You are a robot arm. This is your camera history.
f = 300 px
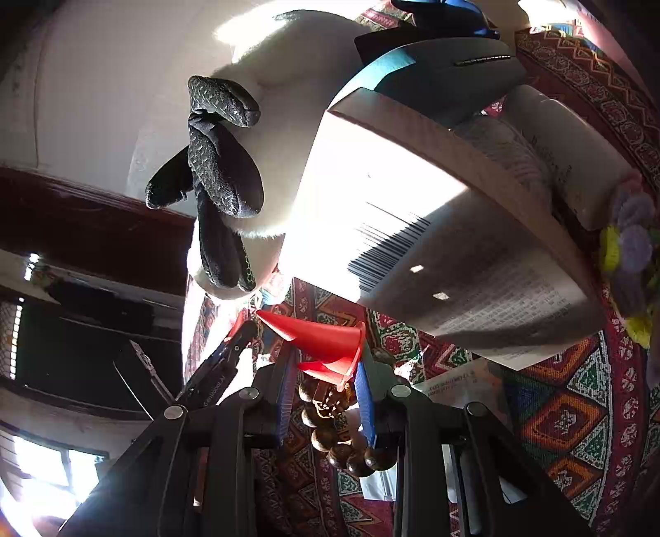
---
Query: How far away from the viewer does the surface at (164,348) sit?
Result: Approximately 1.962 meters
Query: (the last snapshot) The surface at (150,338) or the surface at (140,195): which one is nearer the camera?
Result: The surface at (140,195)
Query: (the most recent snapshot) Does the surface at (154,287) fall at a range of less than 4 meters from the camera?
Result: Yes
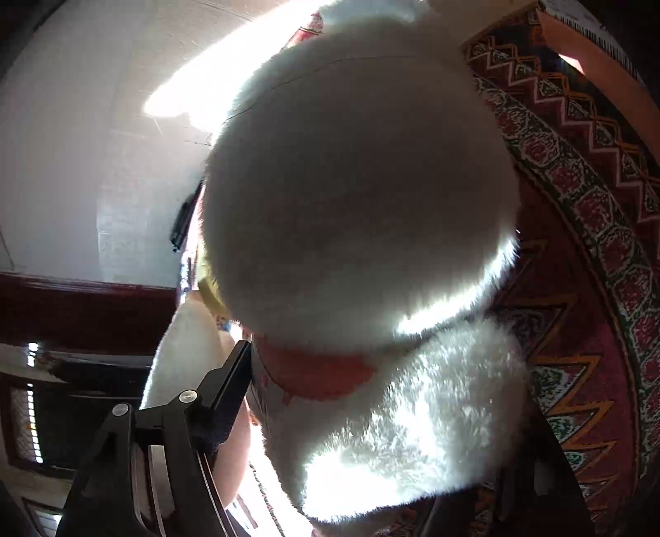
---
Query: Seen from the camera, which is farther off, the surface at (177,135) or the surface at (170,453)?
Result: The surface at (177,135)
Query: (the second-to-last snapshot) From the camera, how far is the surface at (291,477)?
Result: Approximately 0.176 meters
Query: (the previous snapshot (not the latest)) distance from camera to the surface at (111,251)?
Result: Approximately 1.140 meters
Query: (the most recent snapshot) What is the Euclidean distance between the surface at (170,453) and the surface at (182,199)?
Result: Approximately 0.759 meters
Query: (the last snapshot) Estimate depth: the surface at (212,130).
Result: Approximately 0.495 meters
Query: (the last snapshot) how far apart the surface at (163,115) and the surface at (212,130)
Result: Approximately 0.134 meters
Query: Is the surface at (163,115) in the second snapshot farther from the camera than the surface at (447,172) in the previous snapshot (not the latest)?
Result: Yes
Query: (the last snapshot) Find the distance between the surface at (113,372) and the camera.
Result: Approximately 1.416 meters
